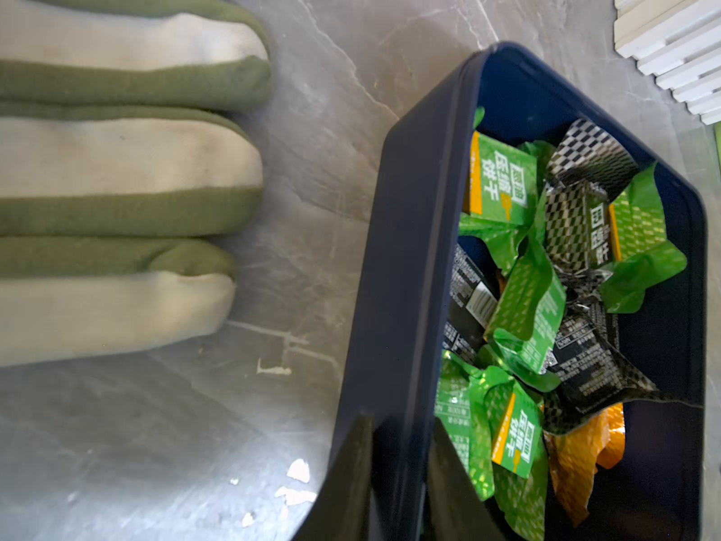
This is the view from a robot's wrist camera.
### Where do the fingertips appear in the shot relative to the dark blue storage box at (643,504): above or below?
above

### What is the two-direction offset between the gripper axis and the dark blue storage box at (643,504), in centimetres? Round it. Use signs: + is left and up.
[-14, -10]

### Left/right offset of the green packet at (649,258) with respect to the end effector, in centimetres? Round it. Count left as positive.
-14

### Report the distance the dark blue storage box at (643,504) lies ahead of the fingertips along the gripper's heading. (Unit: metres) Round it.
0.03

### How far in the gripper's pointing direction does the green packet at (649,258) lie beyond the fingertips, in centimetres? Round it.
8

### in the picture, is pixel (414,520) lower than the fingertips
yes

